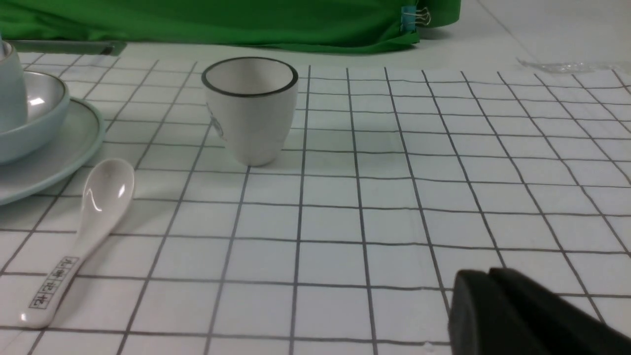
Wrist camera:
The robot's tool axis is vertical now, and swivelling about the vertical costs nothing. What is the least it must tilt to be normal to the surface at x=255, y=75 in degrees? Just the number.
57
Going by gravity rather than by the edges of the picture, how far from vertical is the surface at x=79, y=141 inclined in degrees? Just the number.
85
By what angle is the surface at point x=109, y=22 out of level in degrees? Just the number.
76
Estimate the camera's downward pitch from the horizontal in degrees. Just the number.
37
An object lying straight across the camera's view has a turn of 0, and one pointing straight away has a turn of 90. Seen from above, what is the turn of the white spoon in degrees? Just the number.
90
